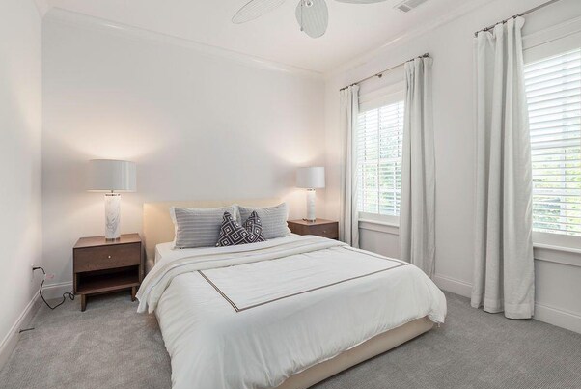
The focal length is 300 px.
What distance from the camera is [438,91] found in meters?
3.25

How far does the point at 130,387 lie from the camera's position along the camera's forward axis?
69.0 inches

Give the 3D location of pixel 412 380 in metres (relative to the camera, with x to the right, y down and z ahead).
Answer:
(0.73, 1.11, 1.80)

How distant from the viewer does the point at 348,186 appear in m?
4.30

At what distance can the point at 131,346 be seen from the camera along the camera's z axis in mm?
2213

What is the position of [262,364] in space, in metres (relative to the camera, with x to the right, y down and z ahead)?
(-0.14, 0.82, 1.47)

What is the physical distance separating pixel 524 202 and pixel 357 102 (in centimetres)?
241

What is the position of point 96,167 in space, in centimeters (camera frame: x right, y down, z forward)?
(-186, -26, 290)

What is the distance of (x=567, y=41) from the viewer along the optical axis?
2341 mm

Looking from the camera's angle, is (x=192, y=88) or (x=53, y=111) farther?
(x=192, y=88)

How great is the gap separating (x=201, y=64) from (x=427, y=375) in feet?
13.0

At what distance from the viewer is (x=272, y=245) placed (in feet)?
9.66

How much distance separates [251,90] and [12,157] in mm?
2762

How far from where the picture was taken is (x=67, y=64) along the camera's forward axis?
10.3ft

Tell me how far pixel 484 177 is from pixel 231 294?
98.0 inches

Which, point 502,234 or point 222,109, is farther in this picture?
point 222,109

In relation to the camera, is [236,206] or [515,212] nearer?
[515,212]

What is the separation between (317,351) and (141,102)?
10.7 feet

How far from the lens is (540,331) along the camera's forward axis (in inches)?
92.6

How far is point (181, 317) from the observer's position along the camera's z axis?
66.6 inches

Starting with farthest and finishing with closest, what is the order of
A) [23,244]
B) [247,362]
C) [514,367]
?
1. [23,244]
2. [514,367]
3. [247,362]

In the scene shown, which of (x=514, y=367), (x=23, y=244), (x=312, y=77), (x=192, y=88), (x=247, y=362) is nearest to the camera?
(x=247, y=362)

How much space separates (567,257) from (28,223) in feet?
14.7
